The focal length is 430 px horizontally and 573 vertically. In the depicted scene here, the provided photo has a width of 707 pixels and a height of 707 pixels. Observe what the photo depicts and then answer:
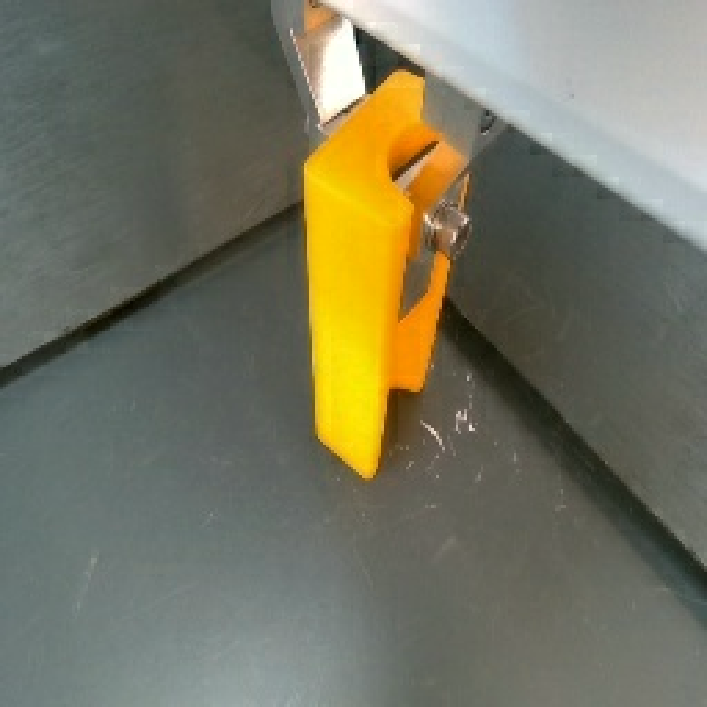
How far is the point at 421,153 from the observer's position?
128 millimetres

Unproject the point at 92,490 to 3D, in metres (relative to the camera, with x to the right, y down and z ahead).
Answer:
(-0.104, 0.041, 0.177)

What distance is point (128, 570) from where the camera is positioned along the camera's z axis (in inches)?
6.32

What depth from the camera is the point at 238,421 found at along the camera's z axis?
0.19 meters

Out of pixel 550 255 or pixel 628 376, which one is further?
pixel 550 255

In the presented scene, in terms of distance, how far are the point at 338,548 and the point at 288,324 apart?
0.09m

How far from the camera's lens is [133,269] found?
0.22 m

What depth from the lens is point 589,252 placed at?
0.574 feet

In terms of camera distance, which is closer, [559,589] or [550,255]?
[559,589]

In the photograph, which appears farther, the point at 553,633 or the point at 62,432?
the point at 62,432

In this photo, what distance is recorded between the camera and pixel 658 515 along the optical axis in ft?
0.50

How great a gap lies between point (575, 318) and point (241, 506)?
0.15 meters

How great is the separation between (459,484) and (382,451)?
0.03 meters

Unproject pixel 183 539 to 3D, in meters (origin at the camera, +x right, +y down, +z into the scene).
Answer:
(-0.062, 0.053, 0.166)

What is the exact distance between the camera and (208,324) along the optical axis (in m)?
0.22

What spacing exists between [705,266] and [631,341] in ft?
0.10

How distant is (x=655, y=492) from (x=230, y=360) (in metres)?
0.18

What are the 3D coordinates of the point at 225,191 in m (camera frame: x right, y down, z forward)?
(-0.065, -0.067, 0.235)

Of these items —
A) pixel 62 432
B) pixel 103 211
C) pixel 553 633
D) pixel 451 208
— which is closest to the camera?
pixel 451 208

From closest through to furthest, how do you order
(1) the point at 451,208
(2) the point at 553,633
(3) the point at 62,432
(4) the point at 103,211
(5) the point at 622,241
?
(1) the point at 451,208 < (2) the point at 553,633 < (5) the point at 622,241 < (3) the point at 62,432 < (4) the point at 103,211

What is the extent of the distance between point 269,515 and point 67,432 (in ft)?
0.32

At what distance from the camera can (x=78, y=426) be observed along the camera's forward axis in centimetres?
19.2

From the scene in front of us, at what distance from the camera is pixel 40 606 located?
0.15 meters
